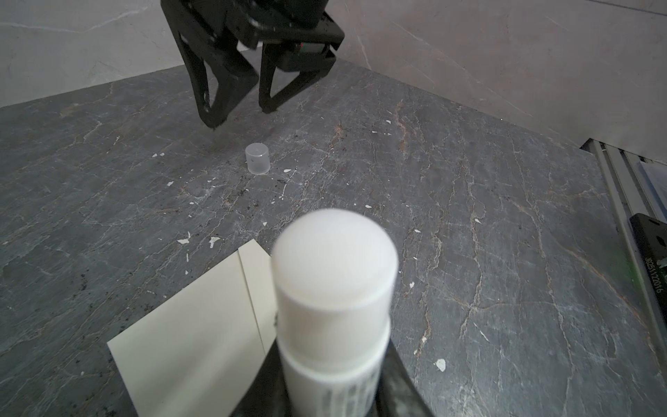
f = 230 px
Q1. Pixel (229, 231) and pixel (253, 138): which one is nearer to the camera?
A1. pixel (229, 231)

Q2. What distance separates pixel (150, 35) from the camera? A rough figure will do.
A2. 16 inches

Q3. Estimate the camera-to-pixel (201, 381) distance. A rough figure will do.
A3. 6 inches

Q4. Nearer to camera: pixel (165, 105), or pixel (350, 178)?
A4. pixel (350, 178)

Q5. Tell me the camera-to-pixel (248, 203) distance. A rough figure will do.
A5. 9 inches

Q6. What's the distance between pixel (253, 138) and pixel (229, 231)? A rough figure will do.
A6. 6 inches

